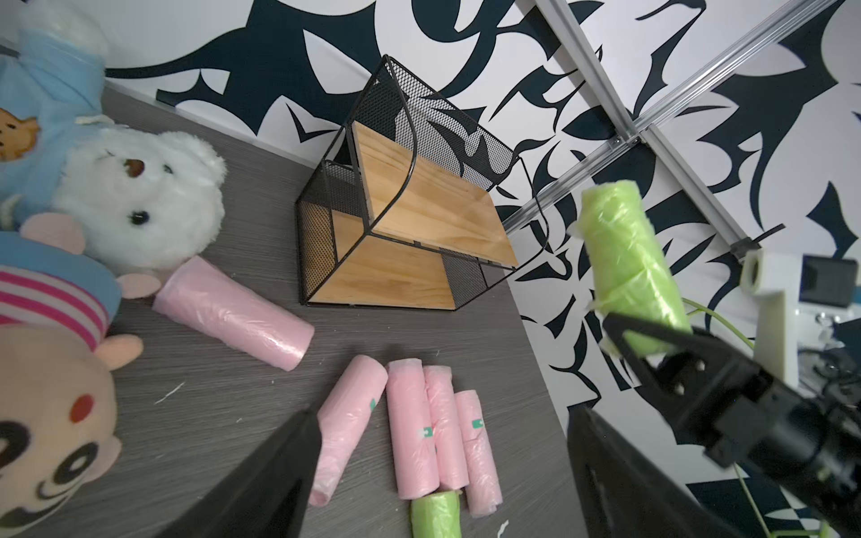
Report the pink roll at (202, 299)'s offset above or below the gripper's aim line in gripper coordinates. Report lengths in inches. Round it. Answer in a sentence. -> The up/down offset of the pink roll at (202, 299) from the tool axis, in the gripper frame, is 3 inches down.
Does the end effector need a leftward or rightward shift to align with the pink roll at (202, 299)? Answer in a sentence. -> To bring the tool in line with the pink roll at (202, 299), nudge it left.
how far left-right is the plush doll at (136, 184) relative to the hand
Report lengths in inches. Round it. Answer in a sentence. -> Seen from the wrist camera, the plush doll at (136, 184) is offset from the fingertips by 9 inches to the left.
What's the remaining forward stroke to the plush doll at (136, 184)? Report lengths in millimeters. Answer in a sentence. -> Along the tool axis, the plush doll at (136, 184) sits beyond the tool tip by 171 millimeters.
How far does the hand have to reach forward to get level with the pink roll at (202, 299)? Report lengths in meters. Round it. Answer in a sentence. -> The forward distance from the fingertips along the approach axis to the pink roll at (202, 299) is 0.17 meters.
